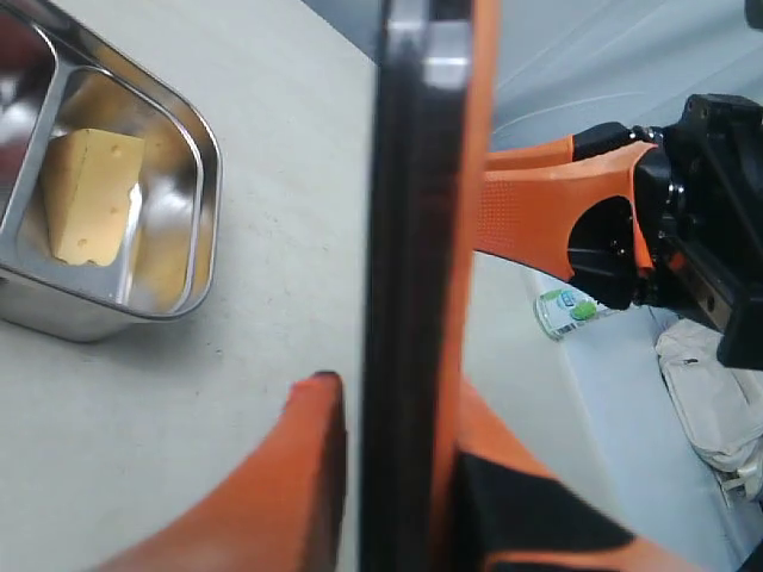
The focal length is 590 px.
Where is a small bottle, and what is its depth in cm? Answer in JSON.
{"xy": [566, 311], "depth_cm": 91.6}
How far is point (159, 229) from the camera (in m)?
0.35
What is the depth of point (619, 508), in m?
0.85
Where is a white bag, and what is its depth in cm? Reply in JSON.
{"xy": [715, 392], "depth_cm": 131.4}
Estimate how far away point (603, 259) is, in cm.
24.1
